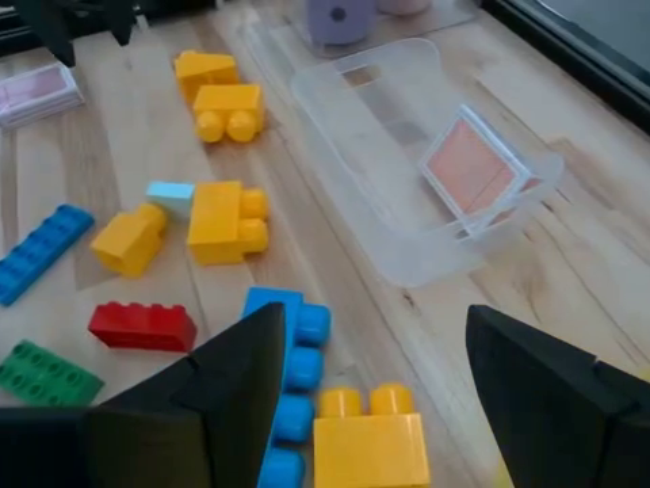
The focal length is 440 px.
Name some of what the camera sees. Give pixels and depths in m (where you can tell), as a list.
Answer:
- pink card (478,168): 0.342 m
- clear bin (417,178)

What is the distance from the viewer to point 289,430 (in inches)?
10.34

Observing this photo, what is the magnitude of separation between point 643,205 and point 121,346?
440 millimetres

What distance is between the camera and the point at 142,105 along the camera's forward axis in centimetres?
49.1

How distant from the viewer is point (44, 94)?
0.49m

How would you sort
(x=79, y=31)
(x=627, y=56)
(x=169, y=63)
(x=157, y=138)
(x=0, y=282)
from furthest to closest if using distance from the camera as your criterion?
(x=627, y=56)
(x=79, y=31)
(x=169, y=63)
(x=157, y=138)
(x=0, y=282)

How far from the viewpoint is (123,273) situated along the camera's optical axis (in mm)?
354

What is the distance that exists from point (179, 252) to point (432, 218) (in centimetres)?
21.6

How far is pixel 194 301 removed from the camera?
1.122ft

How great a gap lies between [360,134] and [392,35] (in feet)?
0.60

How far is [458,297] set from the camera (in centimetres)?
33.1

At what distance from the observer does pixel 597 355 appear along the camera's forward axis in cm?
29.8

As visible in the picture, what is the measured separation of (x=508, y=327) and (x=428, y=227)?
288 millimetres

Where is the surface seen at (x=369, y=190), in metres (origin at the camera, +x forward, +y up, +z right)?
(0.400, 0.049, 0.040)

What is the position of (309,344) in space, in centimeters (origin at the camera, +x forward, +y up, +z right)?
(30.2, -6.9, -1.0)

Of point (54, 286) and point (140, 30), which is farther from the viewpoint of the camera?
point (140, 30)

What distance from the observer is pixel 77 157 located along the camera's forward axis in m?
0.45

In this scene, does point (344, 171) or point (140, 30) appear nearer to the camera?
point (344, 171)
